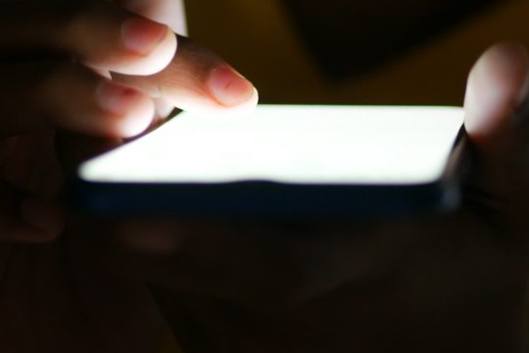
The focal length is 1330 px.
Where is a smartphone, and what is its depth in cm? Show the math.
Position in the image: (284, 164)
Edge pixels: (72, 184), (466, 152)
Size in pixels = √((466 - 72)² + (184 - 152)²) = 395 px
True size ≈ 7.6 cm
Distance from the camera = focal length × true size / size in pixels = 1330 × 7.6 / 395 = 25.6 cm
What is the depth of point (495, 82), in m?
0.263
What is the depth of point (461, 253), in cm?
28.7
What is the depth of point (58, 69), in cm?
28.6
